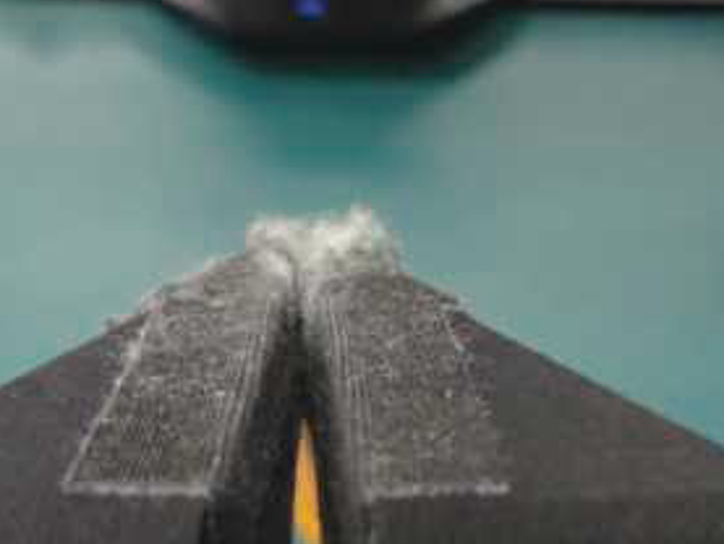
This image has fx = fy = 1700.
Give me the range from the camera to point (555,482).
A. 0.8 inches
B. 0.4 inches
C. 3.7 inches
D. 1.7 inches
C. 3.7 inches

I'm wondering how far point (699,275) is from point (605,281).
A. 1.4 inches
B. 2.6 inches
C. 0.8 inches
A. 1.4 inches

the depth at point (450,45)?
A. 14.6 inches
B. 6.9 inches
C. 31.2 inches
C. 31.2 inches

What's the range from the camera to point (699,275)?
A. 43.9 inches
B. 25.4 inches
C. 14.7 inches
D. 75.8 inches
B. 25.4 inches

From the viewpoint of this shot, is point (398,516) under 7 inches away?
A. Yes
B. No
A. Yes

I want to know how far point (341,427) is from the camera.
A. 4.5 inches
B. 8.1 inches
A. 4.5 inches

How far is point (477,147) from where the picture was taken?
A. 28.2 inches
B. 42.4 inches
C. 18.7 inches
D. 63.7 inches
A. 28.2 inches

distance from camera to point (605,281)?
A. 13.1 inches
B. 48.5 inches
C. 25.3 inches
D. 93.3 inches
C. 25.3 inches

